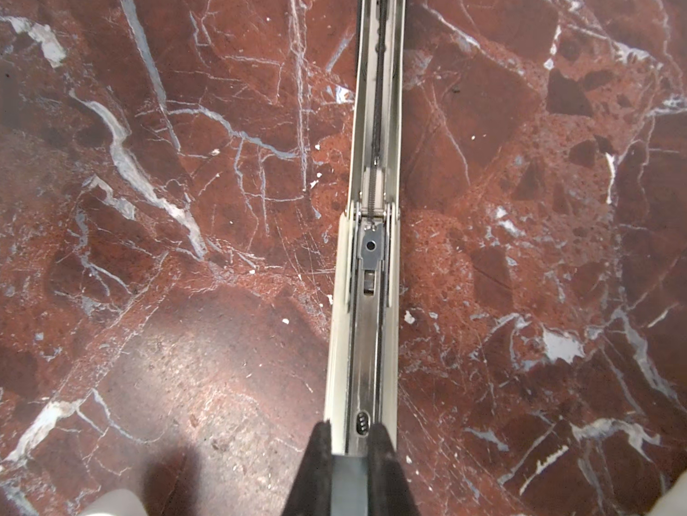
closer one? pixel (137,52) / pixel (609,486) Should be pixel (609,486).
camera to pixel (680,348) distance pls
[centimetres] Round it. It's roughly 16 cm from the lens.
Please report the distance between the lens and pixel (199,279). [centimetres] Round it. The depth is 17 cm.
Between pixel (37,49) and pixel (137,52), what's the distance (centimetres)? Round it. Straight line: 6 cm.
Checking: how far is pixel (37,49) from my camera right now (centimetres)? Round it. Estimated at 19 cm.
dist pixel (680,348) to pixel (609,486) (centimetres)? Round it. Approximately 7 cm.
